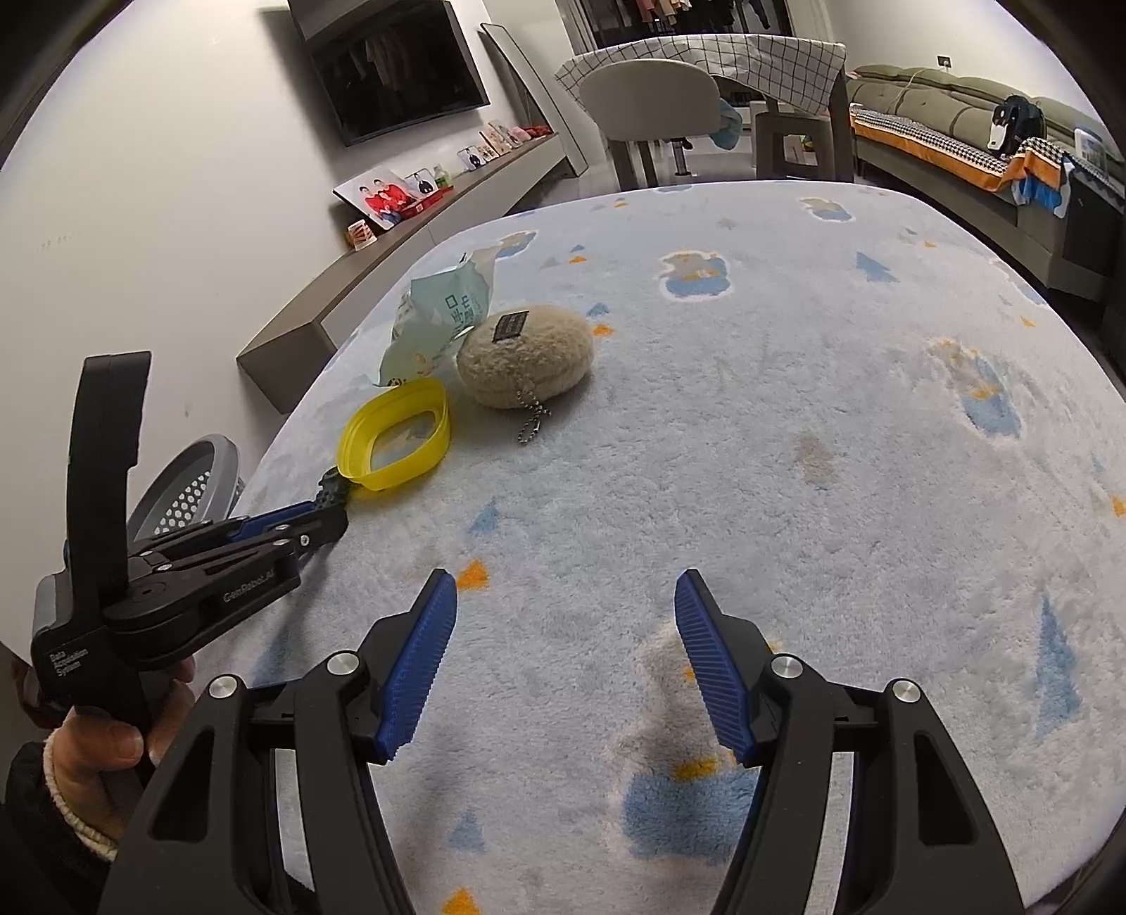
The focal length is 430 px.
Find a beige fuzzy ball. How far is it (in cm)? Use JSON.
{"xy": [537, 350], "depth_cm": 20.5}
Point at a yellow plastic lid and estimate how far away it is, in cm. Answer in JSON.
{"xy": [424, 395], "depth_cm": 25.4}
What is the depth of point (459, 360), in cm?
22.2
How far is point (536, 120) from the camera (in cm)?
224.8
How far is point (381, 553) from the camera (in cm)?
19.7
